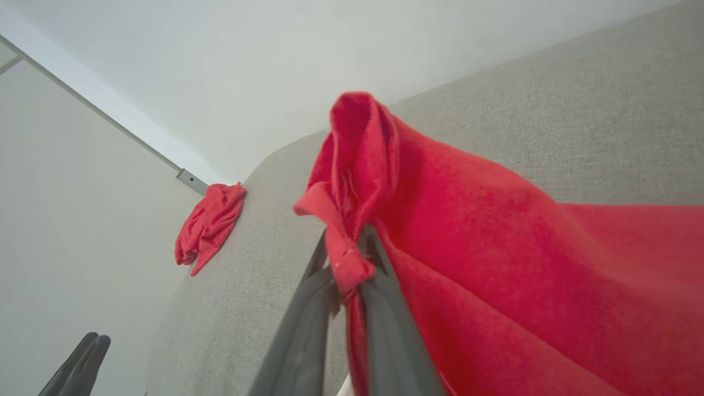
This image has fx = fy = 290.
Camera distance of the point at column 535, row 70? (in inches)
about 11.0 inches
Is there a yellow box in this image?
nope
Of the point at column 444, row 108 and the point at column 179, row 169, which one is farther from the camera?
the point at column 179, row 169
depth from camera for the crumpled cloth at column 213, row 220
(in inches)
about 18.9 inches
